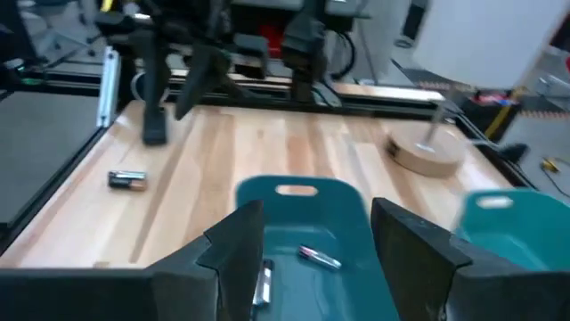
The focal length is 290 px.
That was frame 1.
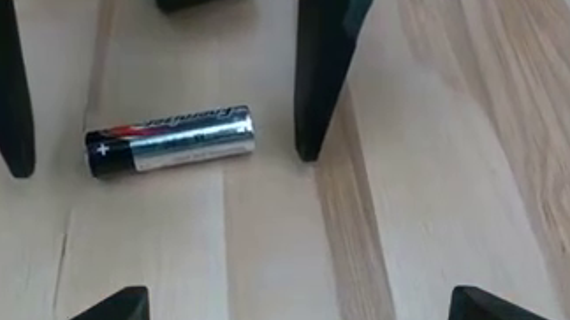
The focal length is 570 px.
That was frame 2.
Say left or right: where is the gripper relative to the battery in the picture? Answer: right
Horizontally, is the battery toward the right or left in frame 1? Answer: left
